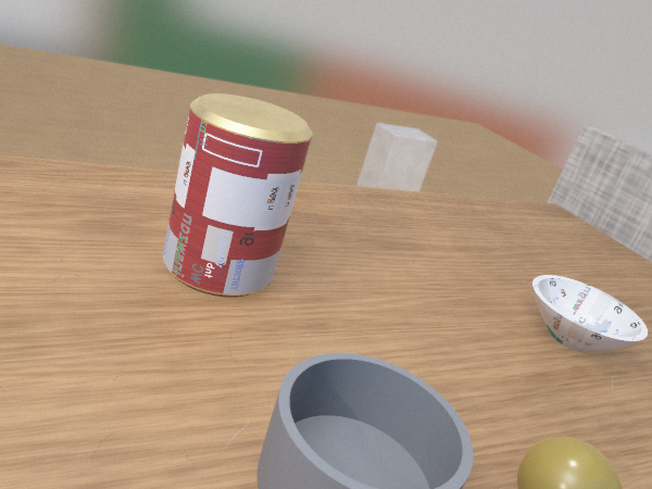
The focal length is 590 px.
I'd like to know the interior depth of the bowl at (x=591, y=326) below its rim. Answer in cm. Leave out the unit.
2.4

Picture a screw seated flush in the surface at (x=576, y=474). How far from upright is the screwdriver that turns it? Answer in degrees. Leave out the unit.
37

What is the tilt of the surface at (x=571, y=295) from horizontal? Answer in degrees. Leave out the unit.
53

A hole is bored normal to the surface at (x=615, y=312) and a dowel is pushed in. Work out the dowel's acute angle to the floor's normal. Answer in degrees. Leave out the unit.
56

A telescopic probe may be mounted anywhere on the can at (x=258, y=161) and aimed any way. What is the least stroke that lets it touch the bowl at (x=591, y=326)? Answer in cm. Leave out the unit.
18.7

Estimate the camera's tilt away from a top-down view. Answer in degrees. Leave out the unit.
65

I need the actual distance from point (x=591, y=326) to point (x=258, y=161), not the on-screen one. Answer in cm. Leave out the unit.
29.2

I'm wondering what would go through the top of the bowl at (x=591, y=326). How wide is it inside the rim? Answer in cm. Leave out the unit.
7.3

